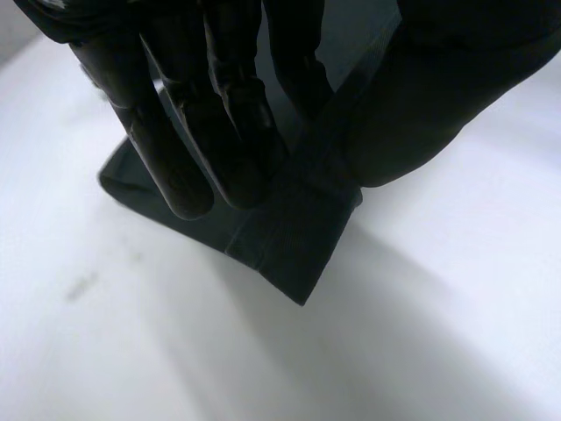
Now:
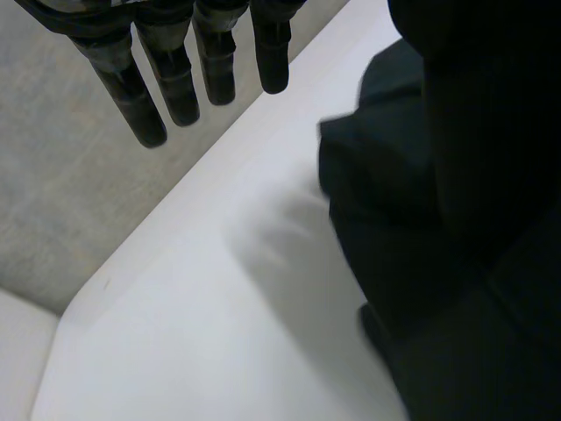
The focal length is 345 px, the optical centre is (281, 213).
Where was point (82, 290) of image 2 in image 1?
out of view
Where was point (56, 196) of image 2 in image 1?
out of view
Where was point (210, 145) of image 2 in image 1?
[17, 54]
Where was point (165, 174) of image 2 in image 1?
out of view
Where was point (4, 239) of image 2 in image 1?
out of view
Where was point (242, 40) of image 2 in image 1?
out of view
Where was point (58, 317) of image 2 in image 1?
out of view
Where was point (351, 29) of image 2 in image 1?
out of view
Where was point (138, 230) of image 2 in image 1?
out of view
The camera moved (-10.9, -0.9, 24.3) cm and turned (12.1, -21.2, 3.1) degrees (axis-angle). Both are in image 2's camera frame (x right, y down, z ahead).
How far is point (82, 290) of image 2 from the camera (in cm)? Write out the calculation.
Same point in image 1: out of view, so can't triangulate
Estimated depth ≈ 50.5 cm
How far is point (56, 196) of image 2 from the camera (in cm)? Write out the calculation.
Same point in image 1: out of view, so can't triangulate
Estimated depth ≈ 47.0 cm
